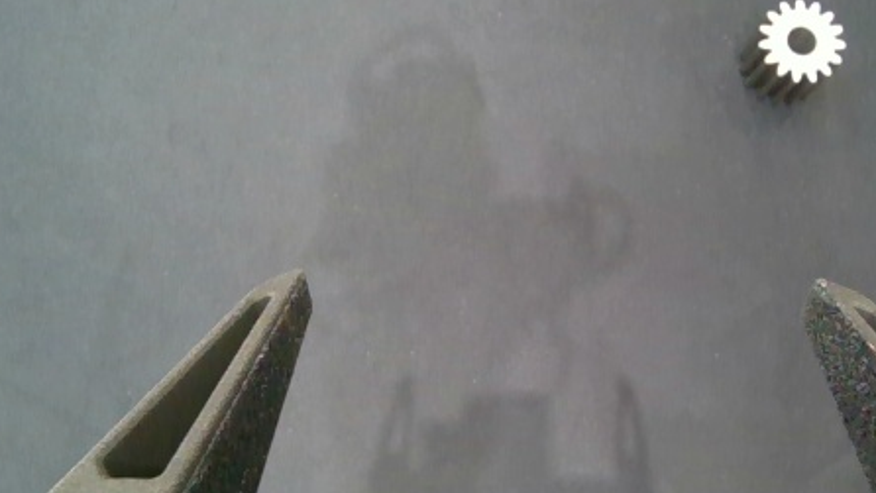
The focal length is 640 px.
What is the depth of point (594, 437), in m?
0.31
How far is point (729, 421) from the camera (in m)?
0.32
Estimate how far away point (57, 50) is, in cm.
32.3
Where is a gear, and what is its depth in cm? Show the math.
Position in the image: (790, 57)
Edges: (758, 29), (831, 74)
Size in pixels = sqrt((831 - 758)**2 + (74 - 29)**2) = 86 px
Physical size ~ 4.2 cm
Distance from the camera = focal length * physical size / size in pixels = 640 * 4.2 / 86 = 31.3 cm
